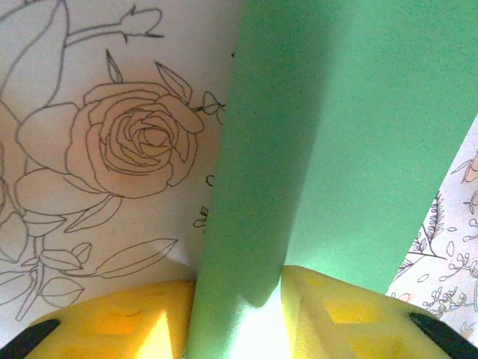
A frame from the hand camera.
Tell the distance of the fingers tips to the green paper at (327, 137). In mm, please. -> 51 mm
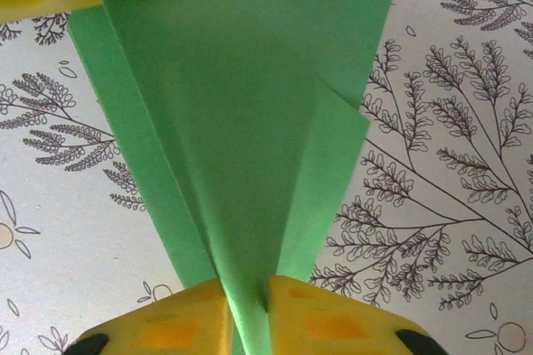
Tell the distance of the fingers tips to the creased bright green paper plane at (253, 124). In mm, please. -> 45 mm
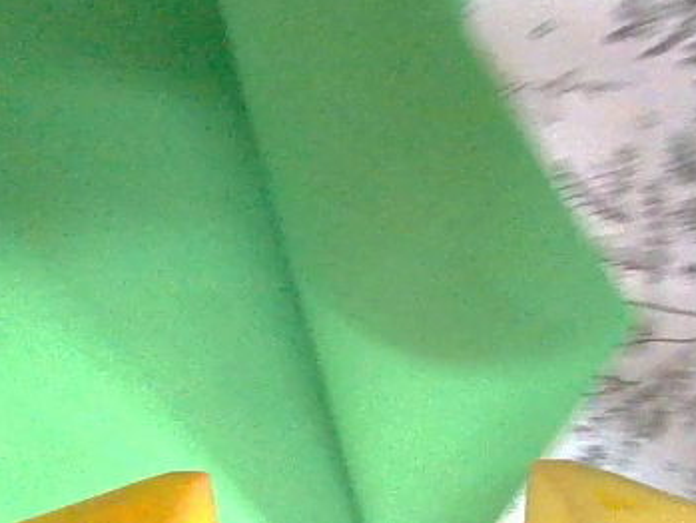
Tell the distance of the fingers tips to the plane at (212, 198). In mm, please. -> 60 mm
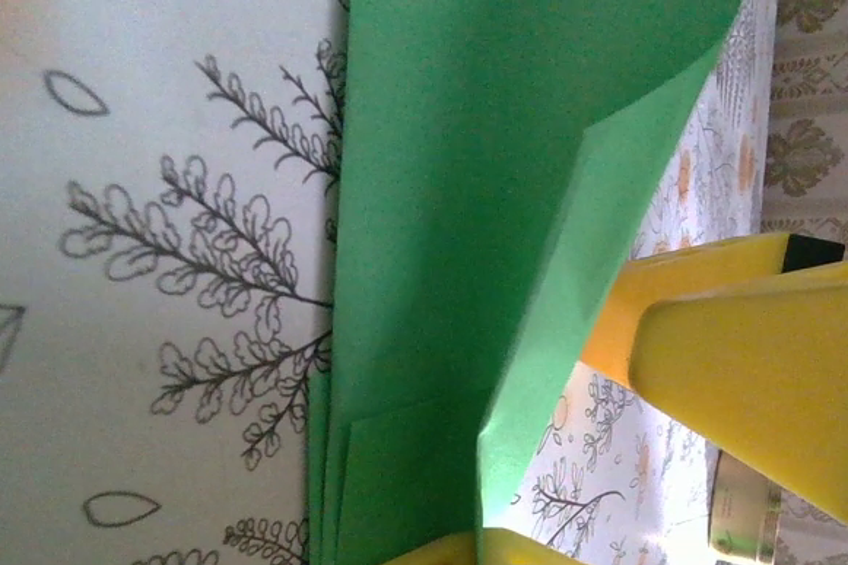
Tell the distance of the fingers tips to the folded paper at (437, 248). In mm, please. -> 51 mm
